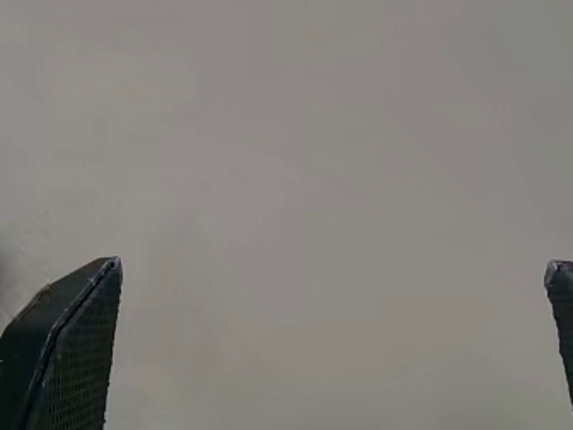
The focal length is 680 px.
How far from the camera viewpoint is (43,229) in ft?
0.844

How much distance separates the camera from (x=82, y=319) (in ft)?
0.278

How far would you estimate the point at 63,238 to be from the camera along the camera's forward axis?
0.255 m

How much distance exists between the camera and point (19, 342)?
3.04 inches

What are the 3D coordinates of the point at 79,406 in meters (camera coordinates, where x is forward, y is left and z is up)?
(0.082, 0.025, -0.023)

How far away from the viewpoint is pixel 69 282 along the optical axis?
0.095 meters

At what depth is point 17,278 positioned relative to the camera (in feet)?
0.783

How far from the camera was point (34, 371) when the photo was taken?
0.073m

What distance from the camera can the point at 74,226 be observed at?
260 millimetres

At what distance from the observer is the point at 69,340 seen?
80 mm
